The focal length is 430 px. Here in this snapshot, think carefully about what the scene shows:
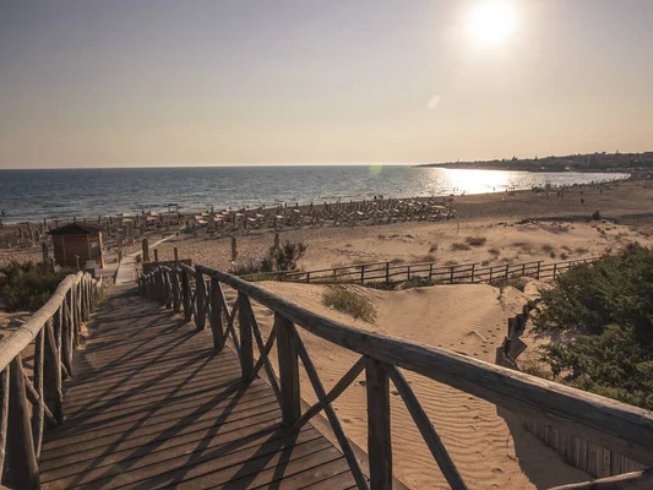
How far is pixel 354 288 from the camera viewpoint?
14669 mm

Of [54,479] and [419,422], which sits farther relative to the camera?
[54,479]

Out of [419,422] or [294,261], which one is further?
[294,261]

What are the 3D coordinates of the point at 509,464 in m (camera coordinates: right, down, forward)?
(2.26, 2.73, 5.37)

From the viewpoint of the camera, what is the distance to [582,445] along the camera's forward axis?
195 inches

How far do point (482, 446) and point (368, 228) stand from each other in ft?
107

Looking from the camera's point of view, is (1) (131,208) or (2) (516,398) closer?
(2) (516,398)

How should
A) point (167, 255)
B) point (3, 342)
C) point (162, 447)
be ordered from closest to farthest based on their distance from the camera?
1. point (3, 342)
2. point (162, 447)
3. point (167, 255)

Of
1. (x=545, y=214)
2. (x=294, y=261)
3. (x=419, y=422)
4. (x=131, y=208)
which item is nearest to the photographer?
(x=419, y=422)

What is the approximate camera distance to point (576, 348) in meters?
7.36

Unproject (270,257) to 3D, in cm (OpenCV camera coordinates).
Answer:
(-276, 63, 2072)

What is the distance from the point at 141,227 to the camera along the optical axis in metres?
36.8

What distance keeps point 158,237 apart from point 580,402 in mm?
36482

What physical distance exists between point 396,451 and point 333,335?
333 cm

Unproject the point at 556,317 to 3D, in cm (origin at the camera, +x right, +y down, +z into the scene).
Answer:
(543, 172, 1026)

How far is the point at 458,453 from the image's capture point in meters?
5.58

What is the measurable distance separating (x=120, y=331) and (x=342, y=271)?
13.2m

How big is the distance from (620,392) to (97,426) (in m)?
5.77

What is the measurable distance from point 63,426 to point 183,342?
2.42 metres

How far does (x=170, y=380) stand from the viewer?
461 centimetres

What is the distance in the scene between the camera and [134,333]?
6605 mm

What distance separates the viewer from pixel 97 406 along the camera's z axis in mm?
3997

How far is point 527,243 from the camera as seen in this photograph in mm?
27929
